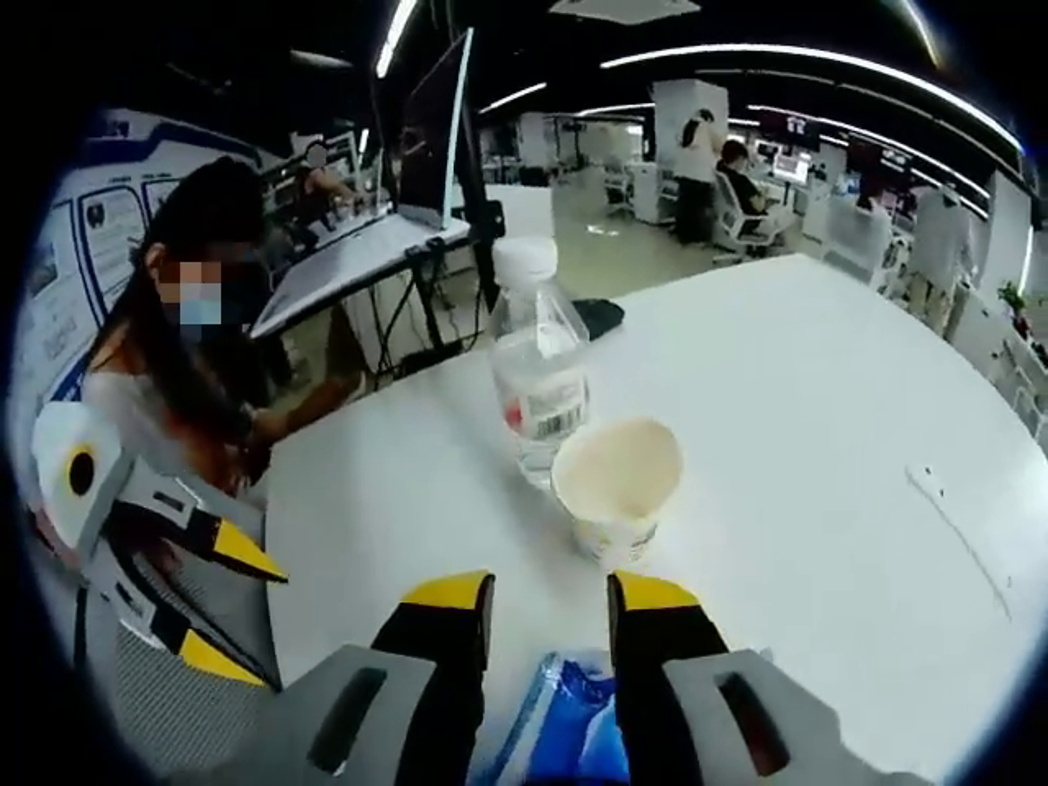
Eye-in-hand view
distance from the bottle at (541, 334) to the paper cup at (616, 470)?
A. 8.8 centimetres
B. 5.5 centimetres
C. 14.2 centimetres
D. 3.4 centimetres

A

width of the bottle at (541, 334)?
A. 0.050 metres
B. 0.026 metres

A

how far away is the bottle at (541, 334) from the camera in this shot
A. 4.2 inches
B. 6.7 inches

B

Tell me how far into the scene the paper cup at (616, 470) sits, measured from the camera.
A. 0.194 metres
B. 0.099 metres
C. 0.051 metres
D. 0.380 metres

A

